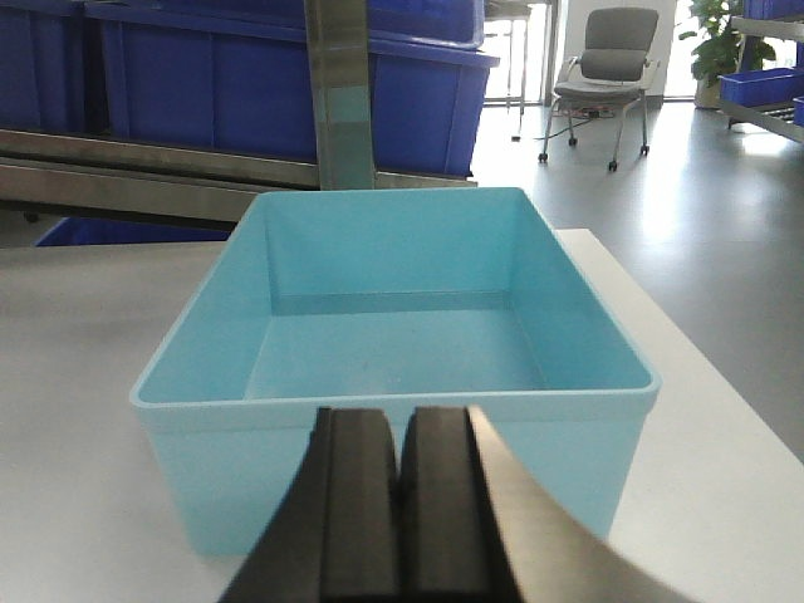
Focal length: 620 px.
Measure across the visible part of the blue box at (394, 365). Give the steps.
Physical size ~ 24.0 cm
Edge pixels: (140, 379), (638, 353)
Size in the image = sqrt((638 - 140)**2 + (379 - 353)**2) = 499 px
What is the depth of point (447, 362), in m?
0.490
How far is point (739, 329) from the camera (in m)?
2.078
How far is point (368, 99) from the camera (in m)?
0.691
